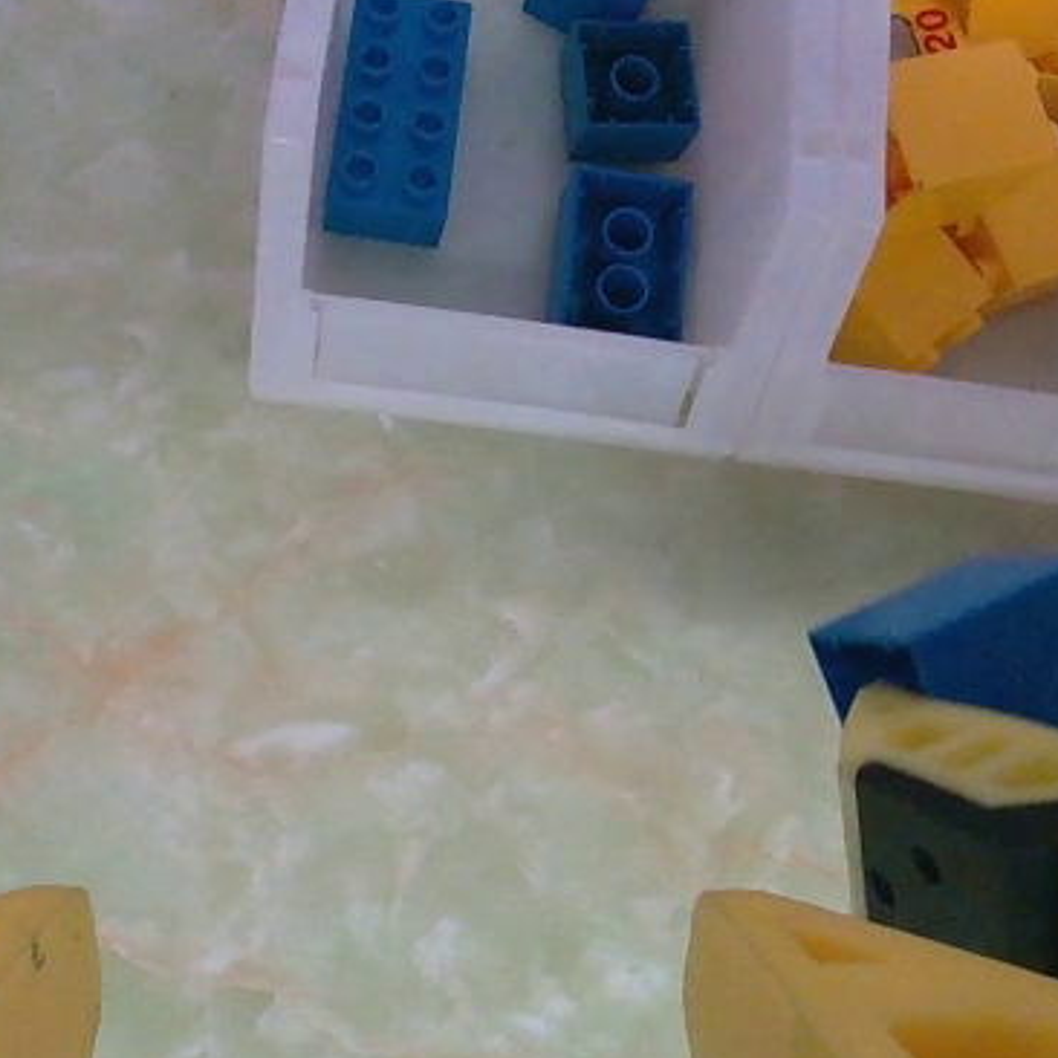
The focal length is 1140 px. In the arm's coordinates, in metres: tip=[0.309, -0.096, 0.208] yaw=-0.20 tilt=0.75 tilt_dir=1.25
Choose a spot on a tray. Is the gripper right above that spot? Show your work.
Tray: at (495, 380)
Spot straight below the gripper: (309, 819)
Offset right in the picture ≈ 0.040 m
Offset up in the picture ≈ 0.102 m
Picture right, in the arm's axes = (cos(yaw), sin(yaw)) = (cos(-0.20), sin(-0.20)) = (0.980, -0.199)
Picture up, in the arm's axes = (-sin(yaw), cos(yaw)) = (0.199, 0.980)
Move = offset right × picture right + offset up × picture up = 0.040 × (0.980, -0.199) + 0.102 × (0.199, 0.980) = (0.059, 0.092) m
New position = tip + move = (0.309, -0.096) + (0.059, 0.092) = (0.368, -0.004) m
Length of the move = √(0.059² + 0.092²) = 0.109 m
Lined up (within 0.02 m)? 0.109 ≥ 0.02, so no
